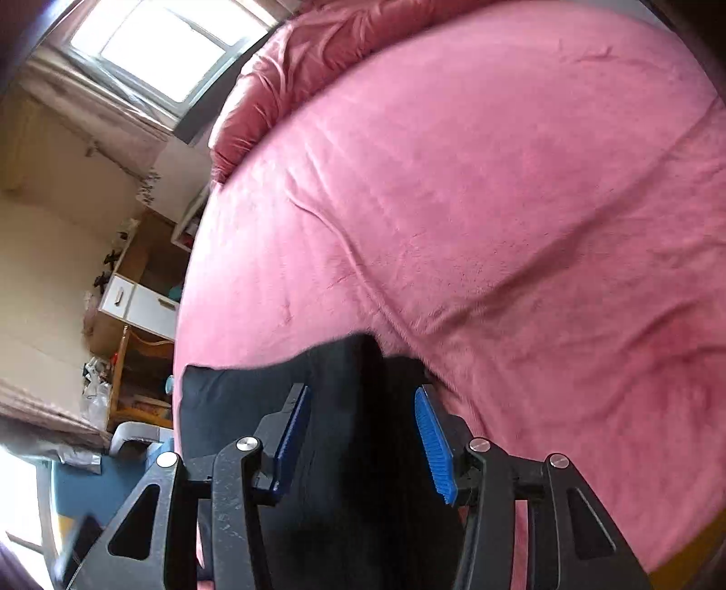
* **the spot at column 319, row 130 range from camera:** 48.9 cm.
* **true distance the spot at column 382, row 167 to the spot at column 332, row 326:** 19.6 cm.
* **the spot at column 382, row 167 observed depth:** 29.6 cm.
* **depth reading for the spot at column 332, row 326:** 25.0 cm.
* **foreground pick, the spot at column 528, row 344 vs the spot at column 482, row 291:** The spot at column 528, row 344.
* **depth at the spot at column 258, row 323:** 33.1 cm.
